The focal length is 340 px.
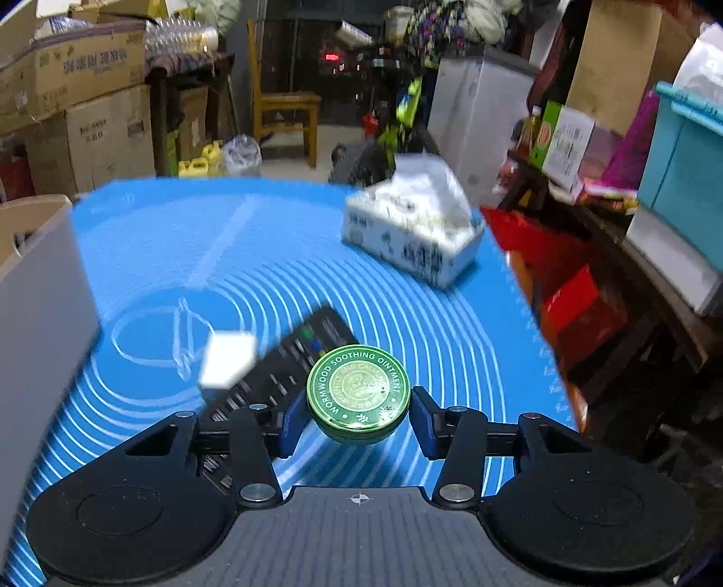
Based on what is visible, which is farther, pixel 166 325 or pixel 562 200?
pixel 562 200

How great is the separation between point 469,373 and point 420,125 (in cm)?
117.7

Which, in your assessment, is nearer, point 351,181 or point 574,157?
point 351,181

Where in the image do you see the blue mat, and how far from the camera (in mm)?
[407, 307], 302 mm

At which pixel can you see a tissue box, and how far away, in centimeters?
(414, 237), 31.7 centimeters

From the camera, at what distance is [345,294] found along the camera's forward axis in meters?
0.30

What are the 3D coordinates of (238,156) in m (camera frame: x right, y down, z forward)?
(-0.624, -0.818, 1.505)

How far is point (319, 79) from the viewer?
2.41 meters

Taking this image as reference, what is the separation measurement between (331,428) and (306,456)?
0.08m

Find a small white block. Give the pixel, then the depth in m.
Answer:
(226, 359), 0.208 m

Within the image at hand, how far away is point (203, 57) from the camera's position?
0.97 m

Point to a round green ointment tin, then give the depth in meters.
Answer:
(358,391), 0.132 meters

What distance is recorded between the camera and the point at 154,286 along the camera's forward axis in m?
0.28

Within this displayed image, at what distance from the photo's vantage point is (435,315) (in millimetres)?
300

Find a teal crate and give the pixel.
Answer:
[683,181]

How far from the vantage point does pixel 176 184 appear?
0.47 m

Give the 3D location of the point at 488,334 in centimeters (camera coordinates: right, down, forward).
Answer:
(11.5, 1.5, 28.9)

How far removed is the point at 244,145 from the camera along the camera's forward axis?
1.52 meters

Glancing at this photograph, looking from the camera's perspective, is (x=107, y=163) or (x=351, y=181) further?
(x=107, y=163)

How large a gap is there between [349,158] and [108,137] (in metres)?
0.76

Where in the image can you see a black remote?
[289, 366]

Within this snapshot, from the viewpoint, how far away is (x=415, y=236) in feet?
1.03

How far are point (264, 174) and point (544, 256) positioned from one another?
1.53m
